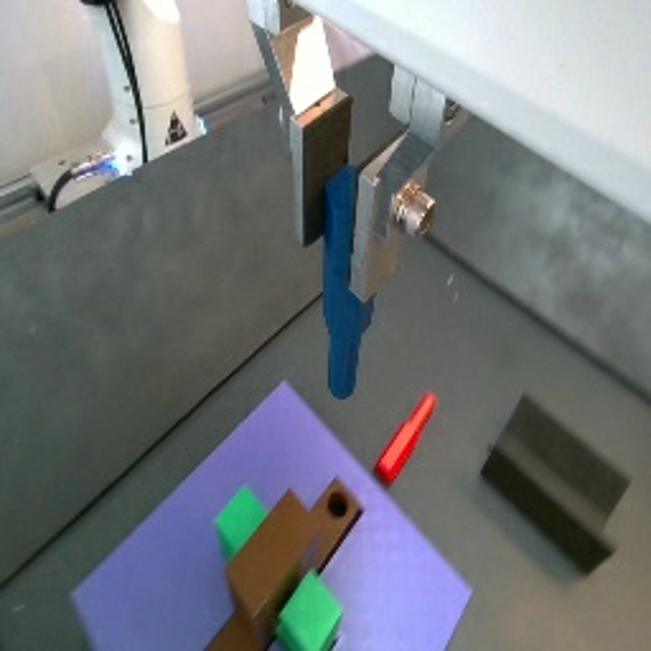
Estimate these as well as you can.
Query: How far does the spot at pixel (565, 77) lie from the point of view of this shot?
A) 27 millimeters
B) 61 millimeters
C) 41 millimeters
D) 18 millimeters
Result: B)
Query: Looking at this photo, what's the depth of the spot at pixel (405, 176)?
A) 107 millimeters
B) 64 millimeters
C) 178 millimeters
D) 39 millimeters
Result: A)
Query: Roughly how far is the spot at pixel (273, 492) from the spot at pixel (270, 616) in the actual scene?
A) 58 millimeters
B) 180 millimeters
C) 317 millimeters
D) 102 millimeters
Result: D)
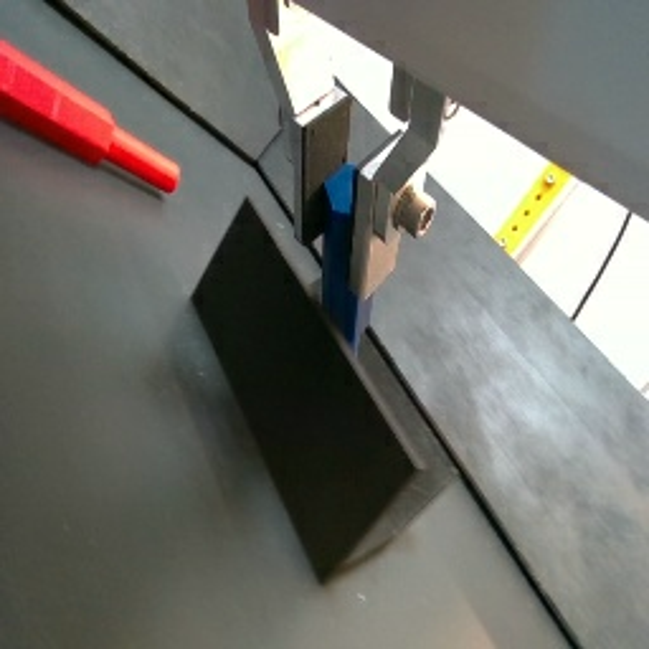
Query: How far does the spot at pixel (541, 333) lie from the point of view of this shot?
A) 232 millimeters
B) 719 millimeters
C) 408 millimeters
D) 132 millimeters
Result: C)
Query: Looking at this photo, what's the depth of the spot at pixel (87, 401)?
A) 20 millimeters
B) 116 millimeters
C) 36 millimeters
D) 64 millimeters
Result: B)
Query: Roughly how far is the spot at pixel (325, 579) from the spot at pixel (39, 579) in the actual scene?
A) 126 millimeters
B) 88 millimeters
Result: B)
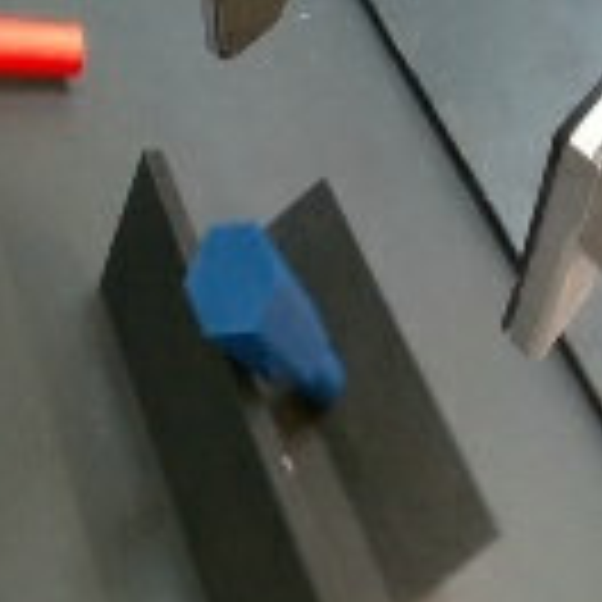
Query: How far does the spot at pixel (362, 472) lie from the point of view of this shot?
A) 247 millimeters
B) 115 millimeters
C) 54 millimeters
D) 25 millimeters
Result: A)
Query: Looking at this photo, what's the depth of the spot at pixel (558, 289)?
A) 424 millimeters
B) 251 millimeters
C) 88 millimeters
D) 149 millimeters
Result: D)
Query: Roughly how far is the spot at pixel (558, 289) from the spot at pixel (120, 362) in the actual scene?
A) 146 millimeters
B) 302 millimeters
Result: A)
